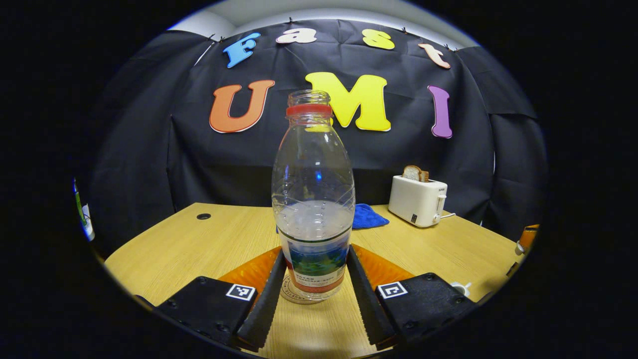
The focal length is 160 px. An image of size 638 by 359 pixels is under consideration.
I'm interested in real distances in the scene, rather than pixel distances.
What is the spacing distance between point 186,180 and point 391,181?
35.43 inches

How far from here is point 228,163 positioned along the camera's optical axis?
538mm

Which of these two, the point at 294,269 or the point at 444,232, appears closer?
the point at 294,269

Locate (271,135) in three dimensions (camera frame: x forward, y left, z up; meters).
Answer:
(0.529, 0.163, 0.193)

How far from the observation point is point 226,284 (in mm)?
65

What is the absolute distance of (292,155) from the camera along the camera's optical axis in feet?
0.297

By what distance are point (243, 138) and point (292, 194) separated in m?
0.543

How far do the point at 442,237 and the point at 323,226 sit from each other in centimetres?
41.6

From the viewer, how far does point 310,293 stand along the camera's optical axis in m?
0.119

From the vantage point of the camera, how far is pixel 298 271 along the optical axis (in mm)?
110

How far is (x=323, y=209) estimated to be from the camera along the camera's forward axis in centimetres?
9.3

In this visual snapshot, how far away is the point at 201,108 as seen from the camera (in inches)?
19.85

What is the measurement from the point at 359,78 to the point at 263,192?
0.644 m

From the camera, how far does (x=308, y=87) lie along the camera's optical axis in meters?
0.505

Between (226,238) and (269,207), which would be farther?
(269,207)

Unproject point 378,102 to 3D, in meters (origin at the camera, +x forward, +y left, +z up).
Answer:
(0.522, -0.243, 0.362)

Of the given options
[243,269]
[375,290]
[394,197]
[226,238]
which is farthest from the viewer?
[394,197]
